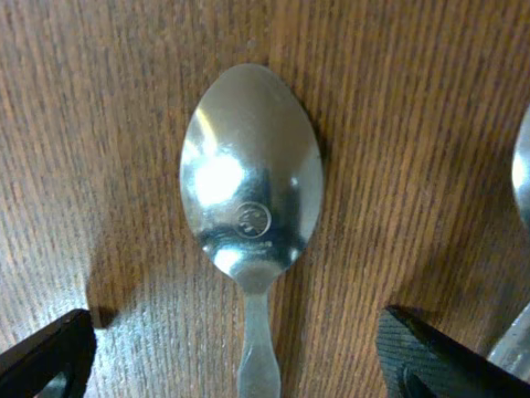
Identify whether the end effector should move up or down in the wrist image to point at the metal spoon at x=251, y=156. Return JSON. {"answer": "up"}
